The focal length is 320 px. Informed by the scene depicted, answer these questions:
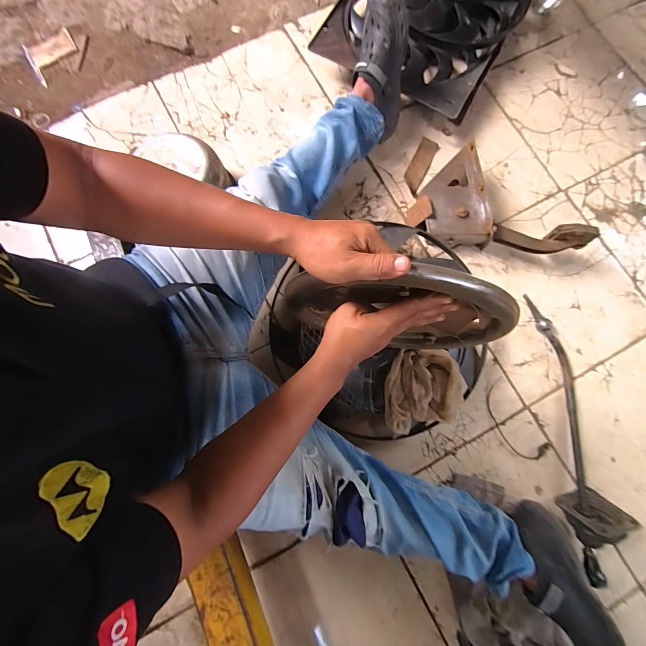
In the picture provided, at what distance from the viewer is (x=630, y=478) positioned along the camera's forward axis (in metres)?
0.668

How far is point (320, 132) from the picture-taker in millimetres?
684

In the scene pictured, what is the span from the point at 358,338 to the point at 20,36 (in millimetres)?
1162

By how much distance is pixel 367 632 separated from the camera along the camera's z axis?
621 millimetres

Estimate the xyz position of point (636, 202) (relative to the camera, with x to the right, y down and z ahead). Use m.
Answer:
(0.775, -0.297, 0.789)

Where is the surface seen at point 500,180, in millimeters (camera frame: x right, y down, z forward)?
(450, -362, 809)

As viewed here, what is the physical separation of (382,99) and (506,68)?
1.409ft

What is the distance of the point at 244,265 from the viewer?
0.539m

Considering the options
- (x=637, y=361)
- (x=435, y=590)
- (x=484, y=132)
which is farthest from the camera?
(x=484, y=132)

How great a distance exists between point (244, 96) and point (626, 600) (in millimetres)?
1406

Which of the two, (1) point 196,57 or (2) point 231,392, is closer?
(2) point 231,392

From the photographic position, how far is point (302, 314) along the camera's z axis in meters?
0.504

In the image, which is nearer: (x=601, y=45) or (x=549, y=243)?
(x=549, y=243)

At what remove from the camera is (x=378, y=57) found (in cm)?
67.3

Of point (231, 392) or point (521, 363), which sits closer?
point (231, 392)

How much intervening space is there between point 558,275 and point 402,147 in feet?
1.644

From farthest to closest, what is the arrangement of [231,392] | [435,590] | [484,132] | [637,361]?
[484,132] → [637,361] → [435,590] → [231,392]

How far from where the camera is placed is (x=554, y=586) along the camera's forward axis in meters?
0.541

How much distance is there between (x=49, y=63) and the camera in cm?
80.0

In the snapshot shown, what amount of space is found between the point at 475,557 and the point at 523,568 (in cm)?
8.3

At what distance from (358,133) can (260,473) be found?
71.0cm

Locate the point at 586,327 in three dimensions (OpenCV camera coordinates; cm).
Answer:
(60.5, 1.1, 73.1)

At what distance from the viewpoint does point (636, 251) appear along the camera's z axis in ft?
2.505
